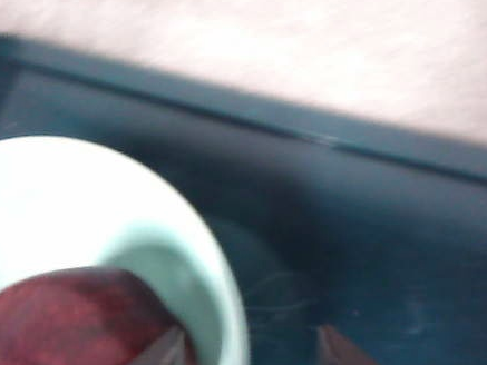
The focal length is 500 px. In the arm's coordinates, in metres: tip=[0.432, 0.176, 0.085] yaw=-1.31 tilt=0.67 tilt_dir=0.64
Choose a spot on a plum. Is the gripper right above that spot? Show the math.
Plum: at (67, 353)
Going straight down, the gripper lands at: (252, 343)
Gap right in the picture ≈ -0.043 m
Gap up in the picture ≈ -0.003 m
Picture right, in the arm's axes = (cos(yaw), sin(yaw)) = (cos(-1.31), sin(-1.31)) = (0.258, -0.966)
Picture up, in the arm's axes = (-sin(yaw), cos(yaw)) = (0.966, 0.258)
Move = gap right × picture right + gap up × picture up = -0.043 × (0.258, -0.966) + (-0.003) × (0.966, 0.258) = (-0.014, 0.041) m
Target = tip + move = (0.432, 0.176) + (-0.014, 0.041) = (0.418, 0.217) m
Distance to move = √((-0.014)² + 0.041²) = 0.043 m
Lined up (within 0.02 m)? 0.043 ≥ 0.02, so no
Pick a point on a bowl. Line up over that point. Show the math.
Bowl: at (50, 191)
Going straight down, the gripper lands at: (252, 343)
Gap right in the picture ≈ -0.069 m
Gap up in the picture ≈ 0.046 m
Picture right, in the arm's axes = (cos(yaw), sin(yaw)) = (cos(-1.31), sin(-1.31)) = (0.258, -0.966)
Picture up, in the arm's axes = (-sin(yaw), cos(yaw)) = (0.966, 0.258)
Move = gap right × picture right + gap up × picture up = -0.069 × (0.258, -0.966) + 0.046 × (0.966, 0.258) = (0.027, 0.079) m
Target = tip + move = (0.432, 0.176) + (0.027, 0.079) = (0.459, 0.255) m
Distance to move = √(0.027² + 0.079²) = 0.083 m
Already lined up (within 0.02 m)? 0.083 ≥ 0.02, so no
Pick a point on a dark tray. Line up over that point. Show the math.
Dark tray: at (407, 257)
Going straight down, the gripper lands at: (252, 343)
Gap right in the picture ≈ 0.040 m
Gap up in the picture ≈ 0.029 m
Picture right, in the arm's axes = (cos(yaw), sin(yaw)) = (cos(-1.31), sin(-1.31)) = (0.258, -0.966)
Picture up, in the arm's axes = (-sin(yaw), cos(yaw)) = (0.966, 0.258)
Move = gap right × picture right + gap up × picture up = 0.040 × (0.258, -0.966) + 0.029 × (0.966, 0.258) = (0.038, -0.031) m
Target = tip + move = (0.432, 0.176) + (0.038, -0.031) = (0.470, 0.145) m
Distance to move = √(0.038² + (-0.031)²) = 0.049 m
Already lined up (within 0.02 m)? 0.049 ≥ 0.02, so no
